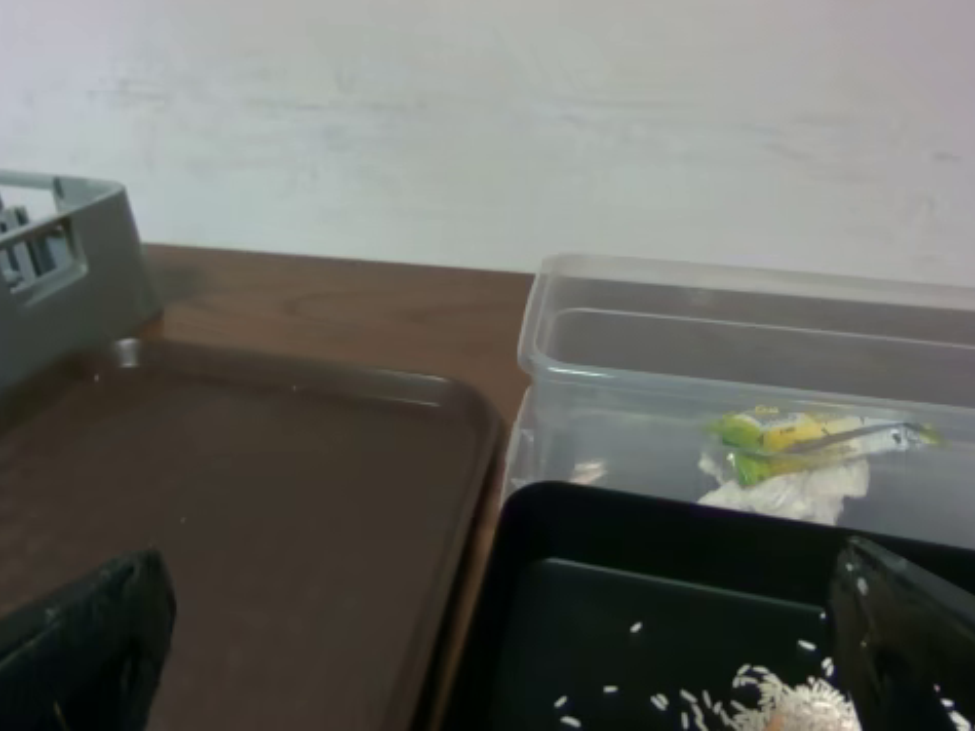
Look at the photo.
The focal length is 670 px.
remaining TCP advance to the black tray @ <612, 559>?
17.6 cm
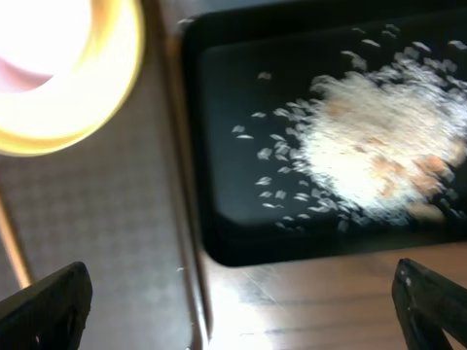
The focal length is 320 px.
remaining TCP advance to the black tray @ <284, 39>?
21.6 cm
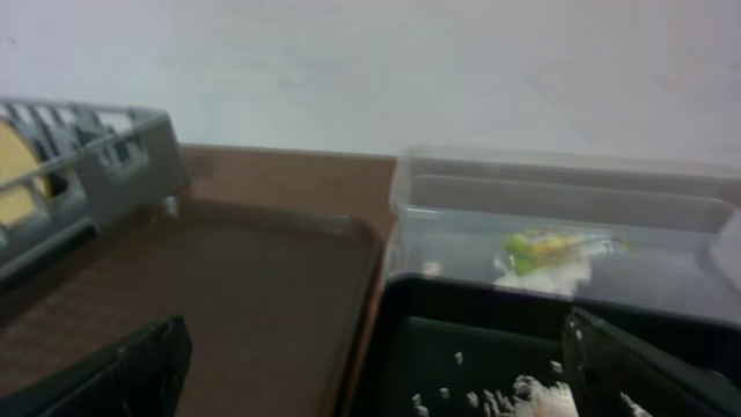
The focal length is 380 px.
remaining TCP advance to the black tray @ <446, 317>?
17.6 cm
